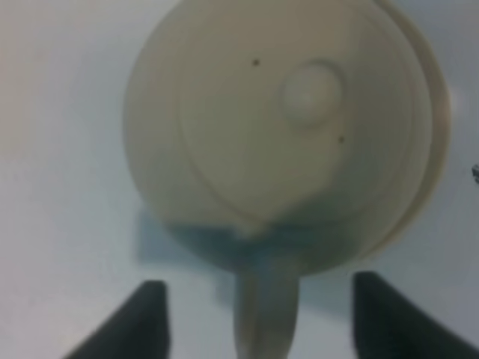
**The coaster located at (441, 112): left or right of the hand?**
right

**tcp to the coaster located at (441, 112) along the approach axis, how far
(in cm) Leave out the unit.**
6.6

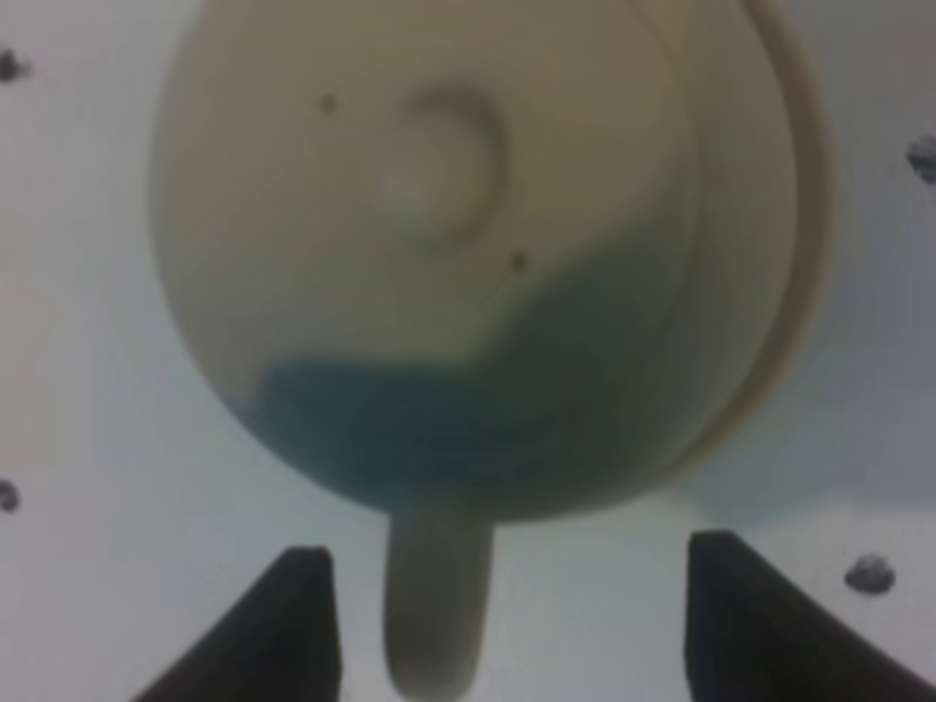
**The coaster located at (803, 220): left or right of the hand?**
right

**tcp to the coaster located at (803, 220) along the approach axis, how far
(in cm) Leave out the unit.**
4.7

